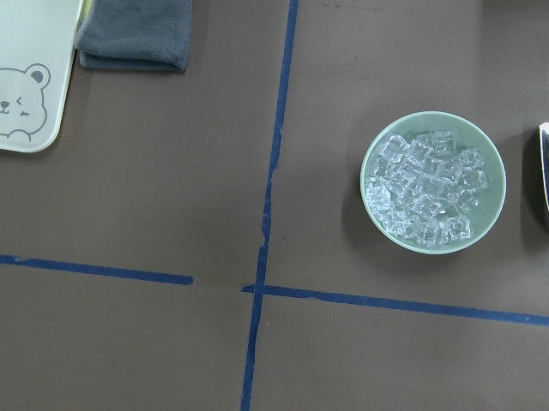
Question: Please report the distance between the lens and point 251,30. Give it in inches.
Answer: About 17.6 inches from the camera.

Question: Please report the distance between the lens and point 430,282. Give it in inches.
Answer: About 16.6 inches from the camera.

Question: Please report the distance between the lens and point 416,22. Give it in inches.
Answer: About 17.5 inches from the camera.

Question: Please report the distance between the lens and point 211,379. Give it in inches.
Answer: About 16.5 inches from the camera.

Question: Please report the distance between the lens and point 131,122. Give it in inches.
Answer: About 17.5 inches from the camera.

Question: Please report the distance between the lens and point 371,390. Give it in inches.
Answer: About 16.3 inches from the camera.

